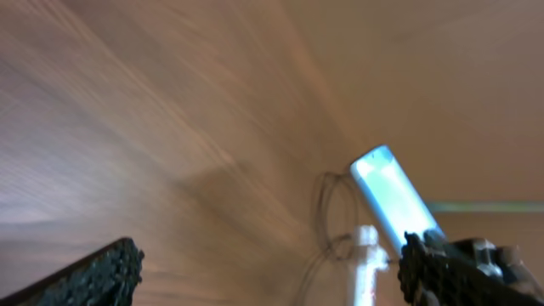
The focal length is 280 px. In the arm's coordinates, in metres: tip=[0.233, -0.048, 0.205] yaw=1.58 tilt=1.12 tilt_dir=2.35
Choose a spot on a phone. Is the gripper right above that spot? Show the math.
Phone: at (397, 205)
Going straight down, the gripper lands at: (41, 228)
Gap right in the picture: about 0.212 m
Gap up in the picture: about 0.022 m
Picture right, in the arm's axes = (cos(yaw), sin(yaw)) = (cos(1.58), sin(1.58)) = (-0.009, 1.000)
Picture up, in the arm's axes = (-sin(yaw), cos(yaw)) = (-1.000, -0.009)
Move = gap right * picture right + gap up * picture up = 0.212 * (-0.009, 1.000) + 0.022 * (-1.000, -0.009) = (-0.024, 0.212) m
Goal = tip + move = (0.233, -0.048) + (-0.024, 0.212) = (0.209, 0.164) m
Length of the move = sqrt((-0.024)^2 + 0.212^2) = 0.213 m
Lined up (within 0.02 m)? 0.213 >= 0.02, so no
